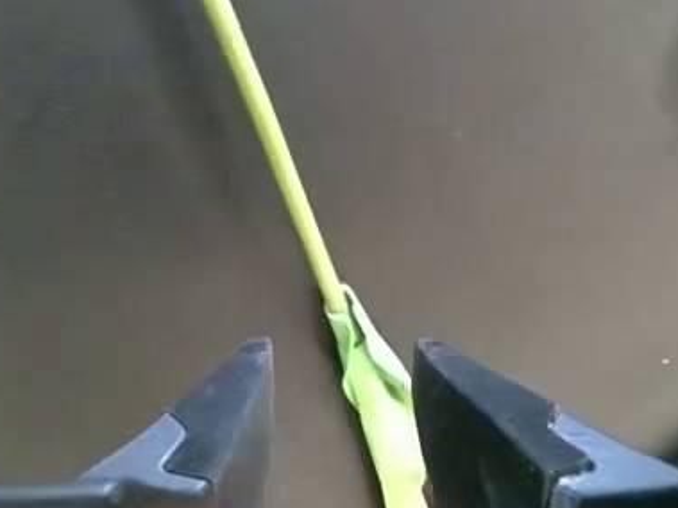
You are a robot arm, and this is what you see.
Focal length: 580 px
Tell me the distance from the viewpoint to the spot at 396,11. 5.1 inches
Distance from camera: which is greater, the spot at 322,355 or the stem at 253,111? the spot at 322,355
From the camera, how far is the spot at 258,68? 4.8 inches
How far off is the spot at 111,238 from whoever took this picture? 4.9 inches
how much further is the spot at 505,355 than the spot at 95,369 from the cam 2.1 inches
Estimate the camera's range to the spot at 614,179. 6.9 inches
